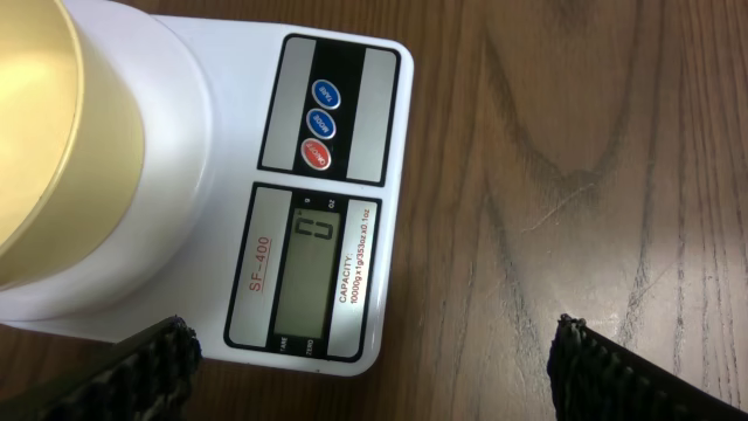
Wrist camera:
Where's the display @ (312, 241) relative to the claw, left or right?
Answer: left
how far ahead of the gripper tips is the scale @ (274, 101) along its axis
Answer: ~4.2 inches
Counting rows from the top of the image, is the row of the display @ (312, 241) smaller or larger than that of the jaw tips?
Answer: smaller
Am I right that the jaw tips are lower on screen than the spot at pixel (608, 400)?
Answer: no
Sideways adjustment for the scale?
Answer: 1.8 inches left
